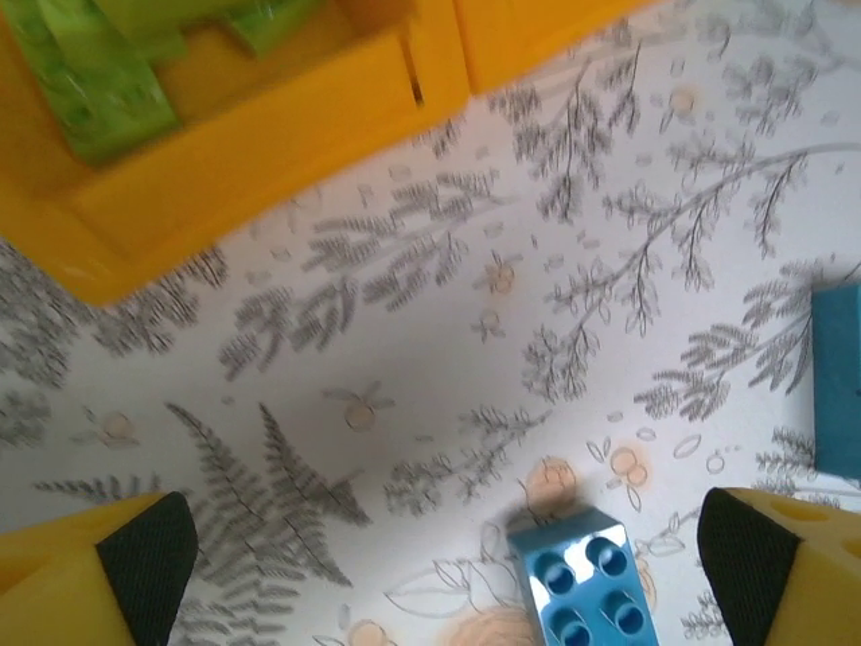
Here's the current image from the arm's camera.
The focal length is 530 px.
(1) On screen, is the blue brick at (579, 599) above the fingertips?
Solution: no
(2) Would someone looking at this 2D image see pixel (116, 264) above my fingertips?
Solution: yes
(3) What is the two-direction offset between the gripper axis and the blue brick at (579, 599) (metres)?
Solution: 0.039 metres right, then 0.063 metres down
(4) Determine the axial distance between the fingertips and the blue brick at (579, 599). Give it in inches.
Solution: 1.2 inches
